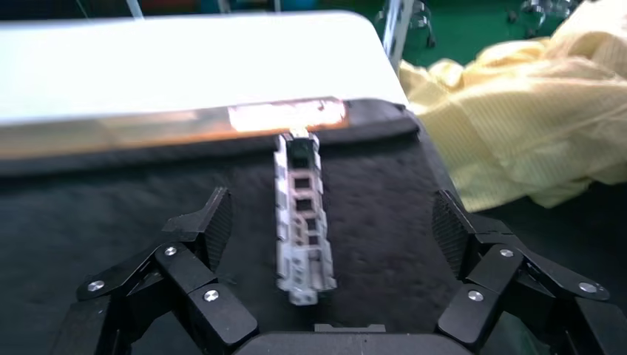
<question>With the spot at (135, 310) as zero, what's the depth of the spot at (340, 120)?</question>
<answer>0.251 metres</answer>
<question>With the spot at (388, 192) as zero, what's the depth of the spot at (476, 23)?</question>
<answer>1.999 metres</answer>
<question>With the spot at (164, 333) as zero, what's the depth of the spot at (116, 126)?</question>
<answer>0.116 metres</answer>
<question>how far is the spot at (135, 310) from the spot at (340, 120) in real life</question>
<answer>0.282 metres</answer>
<question>Find the depth of the spot at (182, 174).</question>
<answer>0.289 metres</answer>
<question>What distance separates the spot at (182, 174) from the spot at (116, 126)?</question>
<answer>0.102 metres</answer>
